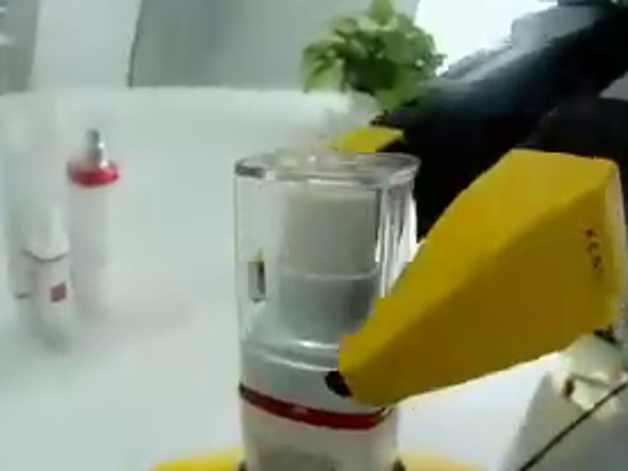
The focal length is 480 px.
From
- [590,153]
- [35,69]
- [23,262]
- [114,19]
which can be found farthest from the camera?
[114,19]

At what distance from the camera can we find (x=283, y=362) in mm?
81

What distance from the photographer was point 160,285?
1.467ft

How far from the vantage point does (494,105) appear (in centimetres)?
10.7

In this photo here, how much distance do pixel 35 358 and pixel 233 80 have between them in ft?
9.708

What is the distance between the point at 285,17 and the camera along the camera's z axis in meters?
2.743

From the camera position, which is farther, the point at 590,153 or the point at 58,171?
the point at 58,171

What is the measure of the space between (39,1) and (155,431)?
2647 mm

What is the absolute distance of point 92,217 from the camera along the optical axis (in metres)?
0.339

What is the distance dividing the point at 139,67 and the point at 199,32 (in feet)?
2.085

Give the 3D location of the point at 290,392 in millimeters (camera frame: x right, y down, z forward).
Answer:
(-4, 27, 81)

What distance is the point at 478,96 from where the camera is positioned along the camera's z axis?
107mm

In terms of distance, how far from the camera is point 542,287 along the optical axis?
0.061m

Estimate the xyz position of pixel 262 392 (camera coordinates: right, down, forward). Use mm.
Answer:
(-9, 28, 84)

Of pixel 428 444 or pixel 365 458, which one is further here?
pixel 428 444

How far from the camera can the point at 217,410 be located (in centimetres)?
32.6

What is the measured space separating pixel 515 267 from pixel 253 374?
0.050 metres
